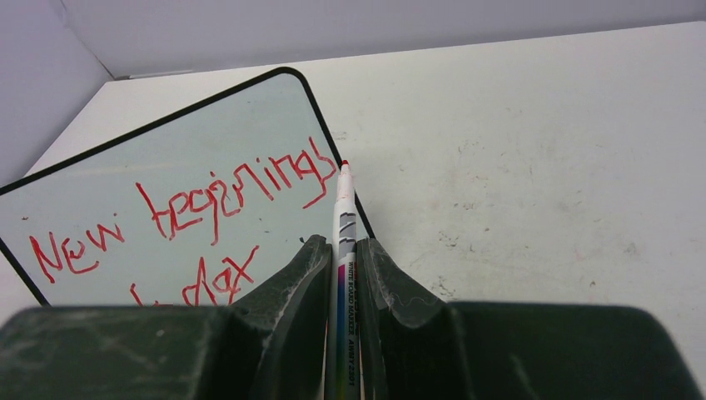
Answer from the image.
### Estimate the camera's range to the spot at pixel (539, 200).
397 millimeters

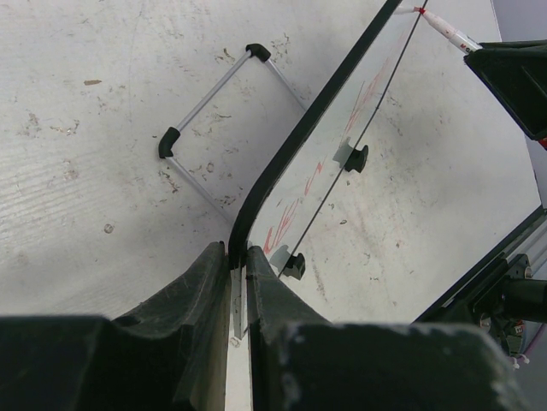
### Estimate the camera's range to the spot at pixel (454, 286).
529 millimeters

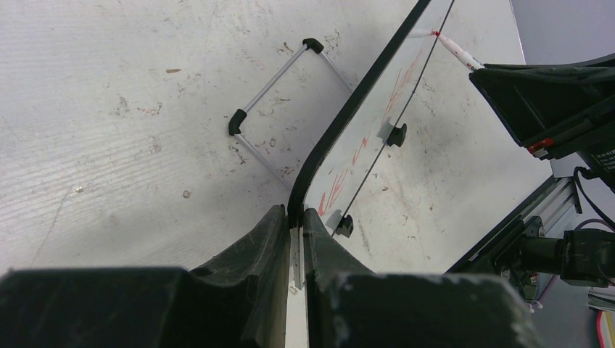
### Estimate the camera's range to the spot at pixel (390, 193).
407 millimeters

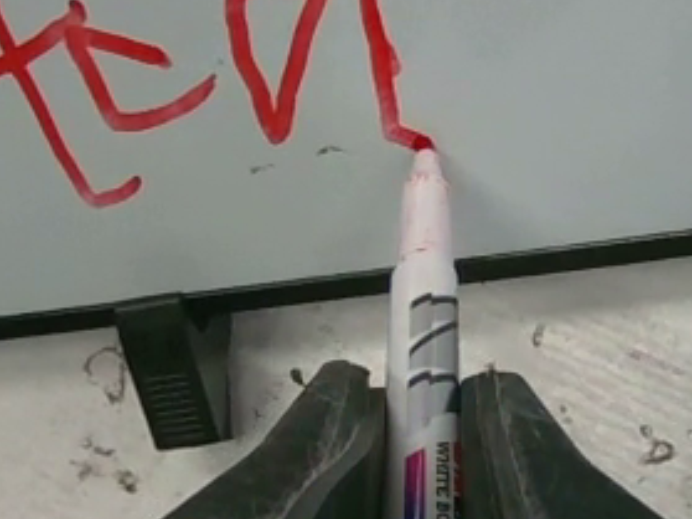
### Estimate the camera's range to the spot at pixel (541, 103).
175 millimeters

